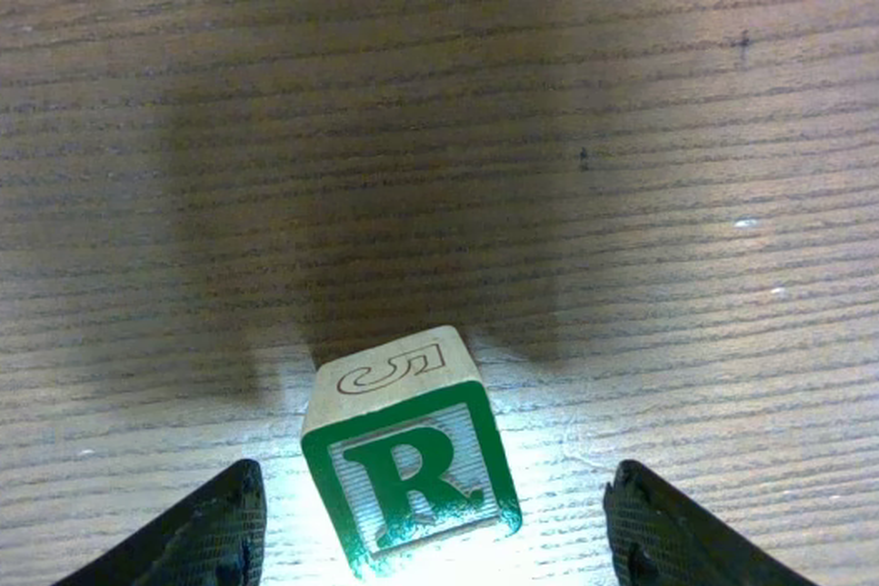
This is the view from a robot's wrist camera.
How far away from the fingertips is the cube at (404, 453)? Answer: 1.5cm
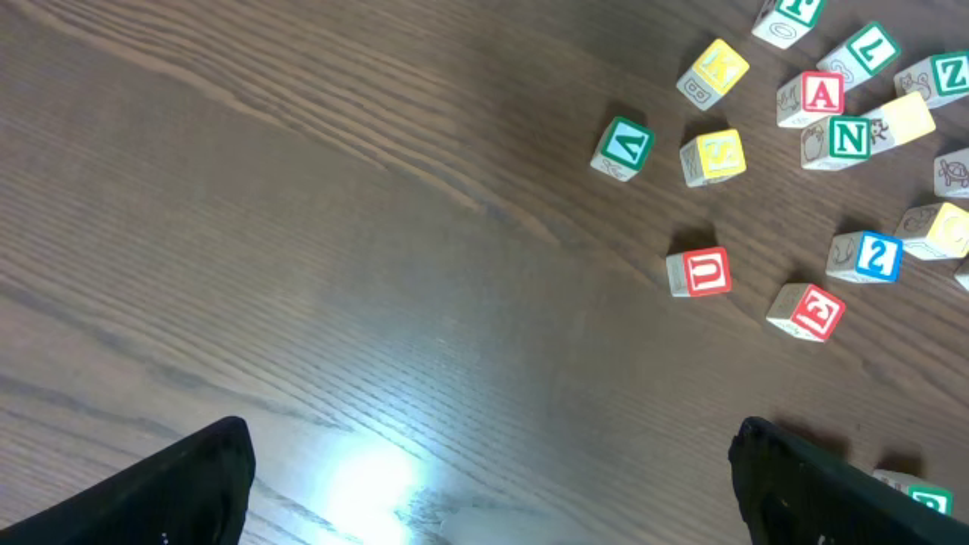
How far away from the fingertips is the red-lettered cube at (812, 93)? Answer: 36.6cm
